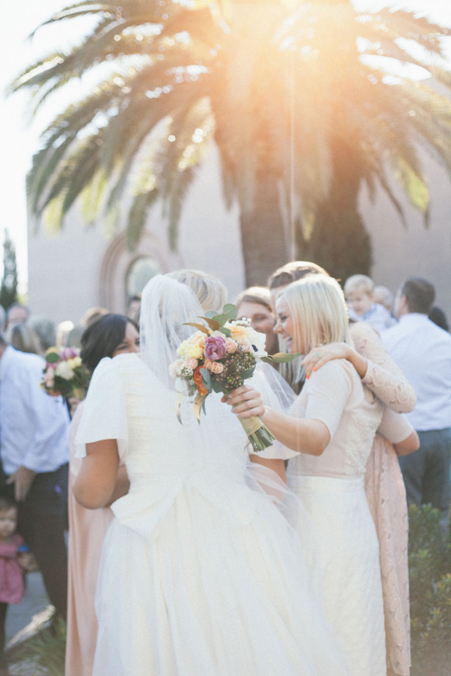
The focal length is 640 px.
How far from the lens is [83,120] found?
22.8 ft

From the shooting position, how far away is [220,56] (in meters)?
6.63

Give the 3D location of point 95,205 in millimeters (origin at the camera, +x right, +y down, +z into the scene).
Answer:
(-1750, -1794, 8641)

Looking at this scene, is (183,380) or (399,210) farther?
(399,210)

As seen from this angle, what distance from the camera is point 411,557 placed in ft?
11.6

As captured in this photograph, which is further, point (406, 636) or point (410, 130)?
point (410, 130)

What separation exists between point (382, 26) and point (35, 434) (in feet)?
16.6

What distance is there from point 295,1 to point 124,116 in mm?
1950

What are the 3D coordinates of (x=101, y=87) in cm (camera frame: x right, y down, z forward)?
(-136, -275, 701)

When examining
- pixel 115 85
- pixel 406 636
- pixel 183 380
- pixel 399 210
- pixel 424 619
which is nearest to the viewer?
pixel 183 380

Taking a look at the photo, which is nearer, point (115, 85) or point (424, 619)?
point (424, 619)

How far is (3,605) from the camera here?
374cm

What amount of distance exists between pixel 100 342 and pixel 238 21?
4.62 metres

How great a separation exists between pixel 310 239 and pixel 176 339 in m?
9.44

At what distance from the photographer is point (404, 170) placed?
24.7 ft

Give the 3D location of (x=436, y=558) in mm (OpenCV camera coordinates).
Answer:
(1195, 1250, 3629)

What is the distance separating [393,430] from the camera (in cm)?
257

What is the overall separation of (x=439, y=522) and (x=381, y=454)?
1586mm

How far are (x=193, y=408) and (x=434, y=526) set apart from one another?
2.54 meters

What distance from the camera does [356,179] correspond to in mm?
11008

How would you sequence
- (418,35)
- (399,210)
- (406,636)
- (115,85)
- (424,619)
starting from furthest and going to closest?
(399,210) > (115,85) > (418,35) > (424,619) > (406,636)

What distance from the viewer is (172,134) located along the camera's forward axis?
6996 millimetres

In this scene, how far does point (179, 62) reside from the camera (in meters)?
6.76
